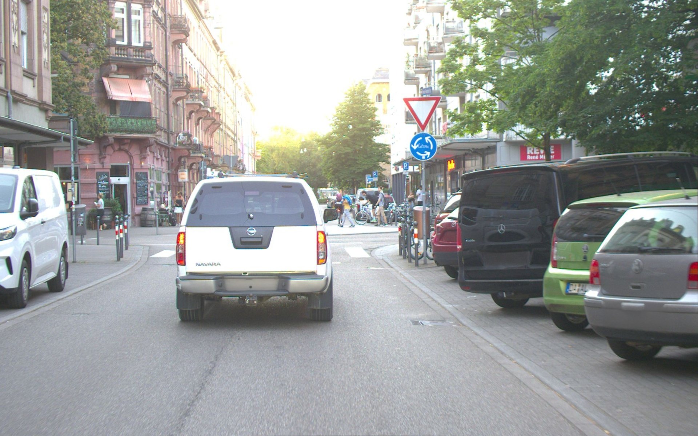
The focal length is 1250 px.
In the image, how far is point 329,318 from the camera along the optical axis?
14.8m

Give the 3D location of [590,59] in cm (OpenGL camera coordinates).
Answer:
(477, 299, -2435)

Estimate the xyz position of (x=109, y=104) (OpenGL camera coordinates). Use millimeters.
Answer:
(-10452, 4797, -54953)

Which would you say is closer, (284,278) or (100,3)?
(284,278)

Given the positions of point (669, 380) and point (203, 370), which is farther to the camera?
point (203, 370)

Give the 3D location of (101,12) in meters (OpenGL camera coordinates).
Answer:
(-10.60, 8.65, -53.93)

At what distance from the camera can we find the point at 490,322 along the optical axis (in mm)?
15230

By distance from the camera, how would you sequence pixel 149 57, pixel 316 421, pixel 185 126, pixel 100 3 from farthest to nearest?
pixel 185 126 > pixel 149 57 > pixel 100 3 > pixel 316 421

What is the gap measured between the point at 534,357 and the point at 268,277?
11.3ft

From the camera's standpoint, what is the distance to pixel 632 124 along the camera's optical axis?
2449 centimetres

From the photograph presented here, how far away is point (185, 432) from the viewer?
8.10 meters

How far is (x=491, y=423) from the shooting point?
8.36 meters

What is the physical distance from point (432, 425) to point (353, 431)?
562mm

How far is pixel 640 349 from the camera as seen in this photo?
10600mm

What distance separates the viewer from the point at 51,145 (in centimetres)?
3695

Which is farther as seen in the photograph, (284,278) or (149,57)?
(149,57)

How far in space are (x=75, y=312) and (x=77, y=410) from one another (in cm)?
786

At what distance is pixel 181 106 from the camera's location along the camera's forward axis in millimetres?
73933

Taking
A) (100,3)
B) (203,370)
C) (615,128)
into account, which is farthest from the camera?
(100,3)

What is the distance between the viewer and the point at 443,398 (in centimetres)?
946

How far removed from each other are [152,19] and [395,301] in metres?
45.0

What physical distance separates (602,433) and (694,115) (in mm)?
17280

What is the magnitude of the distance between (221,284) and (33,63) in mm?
24044
